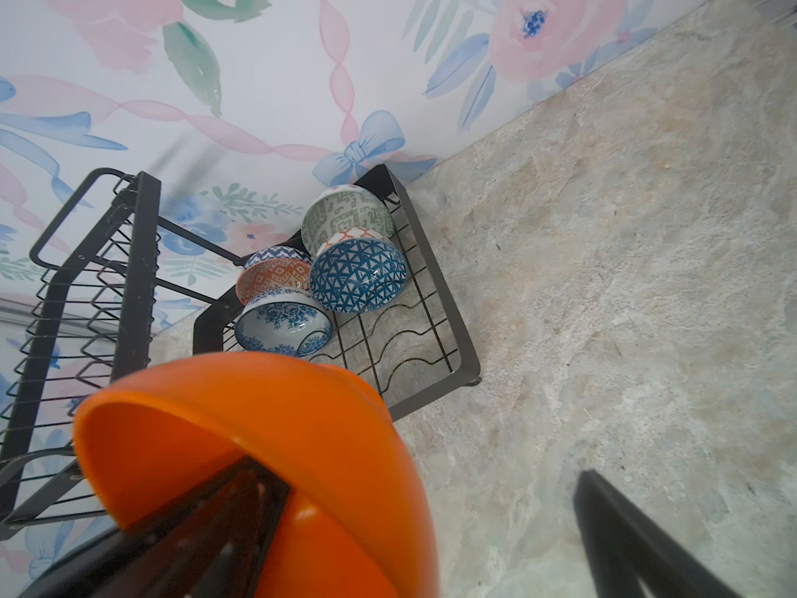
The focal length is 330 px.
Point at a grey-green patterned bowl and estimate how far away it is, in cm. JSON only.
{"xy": [344, 208], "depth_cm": 39.4}
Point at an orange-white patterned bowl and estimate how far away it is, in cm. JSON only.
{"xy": [275, 272], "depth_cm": 43.8}
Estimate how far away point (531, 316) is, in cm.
35.4
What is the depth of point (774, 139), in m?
0.295
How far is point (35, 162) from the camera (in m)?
0.409
